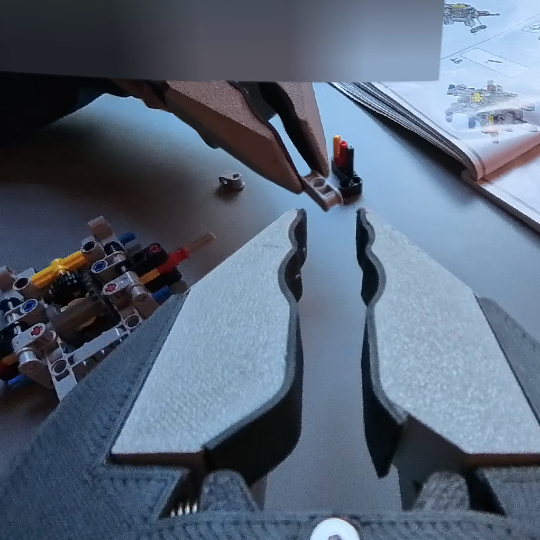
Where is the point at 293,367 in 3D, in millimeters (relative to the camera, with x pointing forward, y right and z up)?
(78, 5, -18)

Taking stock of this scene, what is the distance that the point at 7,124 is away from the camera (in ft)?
1.07

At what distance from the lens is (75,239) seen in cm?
26.5

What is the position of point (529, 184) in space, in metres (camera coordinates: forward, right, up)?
(0.221, 0.150, 0.049)

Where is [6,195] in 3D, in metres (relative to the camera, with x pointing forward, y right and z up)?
(0.301, -0.163, 0.049)

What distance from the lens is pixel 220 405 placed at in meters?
0.07

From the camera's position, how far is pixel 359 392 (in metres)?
0.18

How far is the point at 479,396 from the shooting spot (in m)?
0.07

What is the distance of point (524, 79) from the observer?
0.26 m

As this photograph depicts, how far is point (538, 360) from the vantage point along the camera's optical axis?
73 mm

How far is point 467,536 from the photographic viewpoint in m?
0.05

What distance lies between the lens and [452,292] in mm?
91
